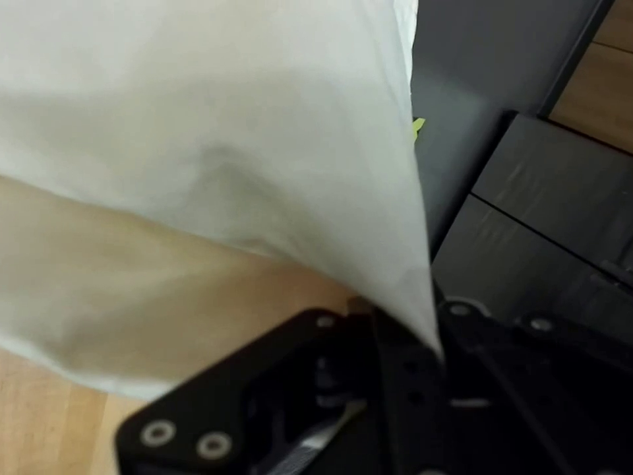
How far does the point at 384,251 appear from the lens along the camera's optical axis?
0.138 m

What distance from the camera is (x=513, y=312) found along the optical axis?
1928 mm

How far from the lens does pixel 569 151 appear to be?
1.841 metres

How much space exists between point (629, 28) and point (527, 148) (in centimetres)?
56.2

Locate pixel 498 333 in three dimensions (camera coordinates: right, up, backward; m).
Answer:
(0.043, -0.023, -0.115)

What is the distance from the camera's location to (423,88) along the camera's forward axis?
161.4 centimetres

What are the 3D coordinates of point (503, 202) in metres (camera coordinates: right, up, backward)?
(0.775, 0.147, -2.007)

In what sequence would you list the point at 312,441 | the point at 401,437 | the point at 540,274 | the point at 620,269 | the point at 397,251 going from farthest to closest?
the point at 540,274 > the point at 620,269 > the point at 397,251 > the point at 312,441 > the point at 401,437

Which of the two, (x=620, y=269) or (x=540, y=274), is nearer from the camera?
(x=620, y=269)

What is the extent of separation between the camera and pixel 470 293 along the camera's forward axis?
2070 mm

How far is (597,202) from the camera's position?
175.7 centimetres

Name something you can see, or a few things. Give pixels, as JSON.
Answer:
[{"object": "pale cloth", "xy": [189, 132]}]

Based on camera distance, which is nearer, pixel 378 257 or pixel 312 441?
pixel 312 441

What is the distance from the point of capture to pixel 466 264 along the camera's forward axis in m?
2.092

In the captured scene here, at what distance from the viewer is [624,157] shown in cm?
171.2

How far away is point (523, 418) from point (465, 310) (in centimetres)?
4.5

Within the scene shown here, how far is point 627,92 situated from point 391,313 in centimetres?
213.8

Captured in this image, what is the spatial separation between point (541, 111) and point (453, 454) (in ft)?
7.505
